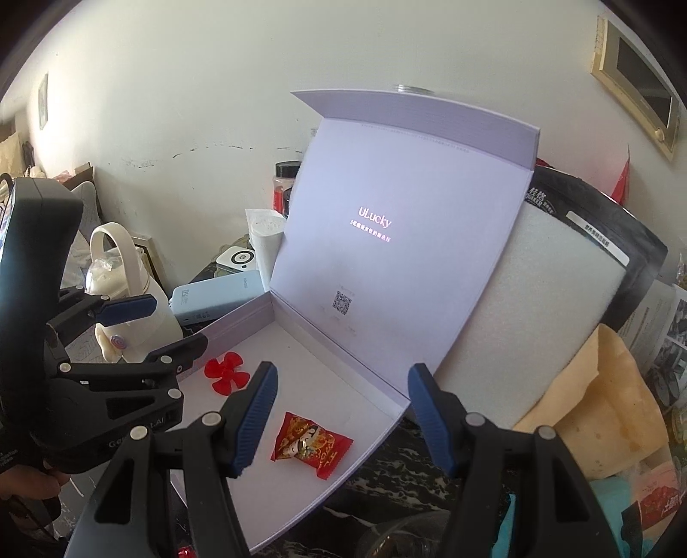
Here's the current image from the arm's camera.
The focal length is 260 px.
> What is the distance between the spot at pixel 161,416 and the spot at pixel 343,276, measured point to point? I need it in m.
0.201
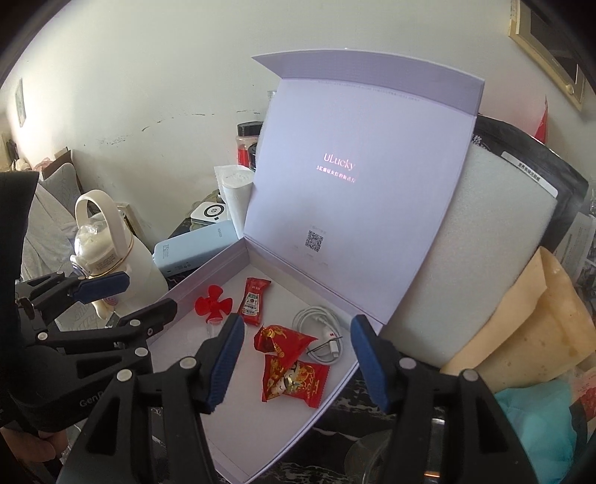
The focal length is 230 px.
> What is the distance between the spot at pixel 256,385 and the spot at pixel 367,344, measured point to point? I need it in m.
0.194
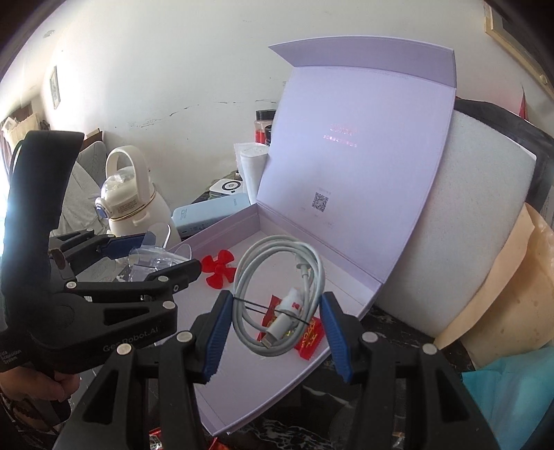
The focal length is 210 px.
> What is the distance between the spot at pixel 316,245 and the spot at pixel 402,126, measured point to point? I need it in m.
0.175
